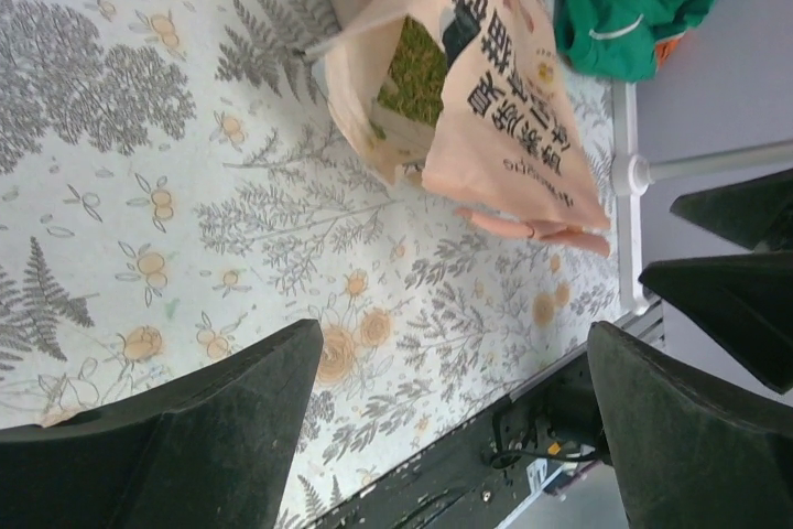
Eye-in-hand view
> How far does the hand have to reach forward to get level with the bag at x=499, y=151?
That'd be 0.160 meters.
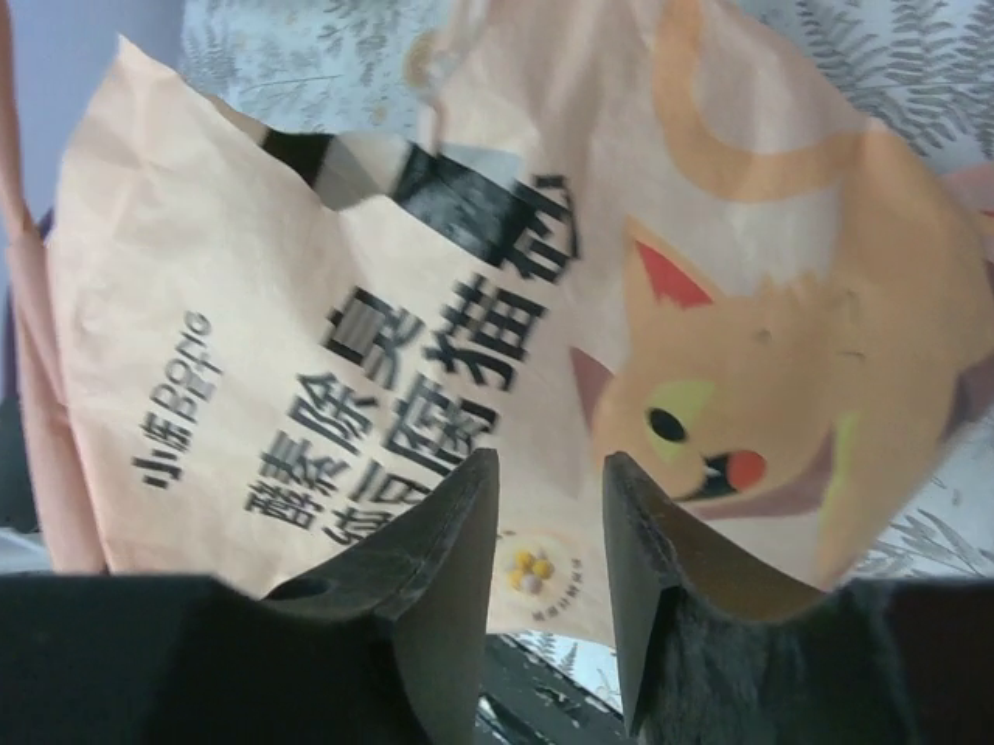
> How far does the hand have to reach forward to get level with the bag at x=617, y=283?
That'd be 0.038 meters.
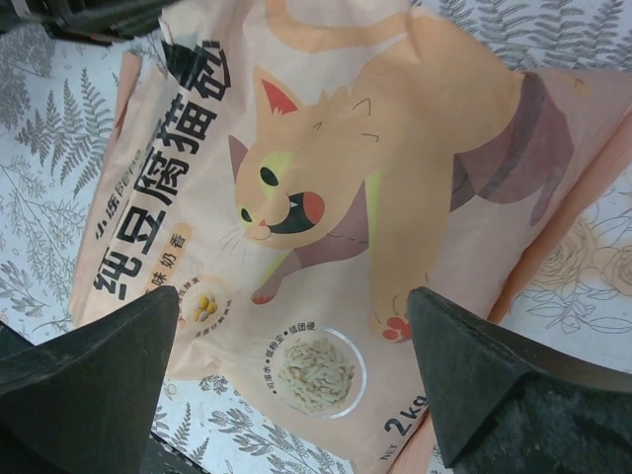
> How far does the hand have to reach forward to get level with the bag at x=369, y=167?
That'd be 0.078 meters.
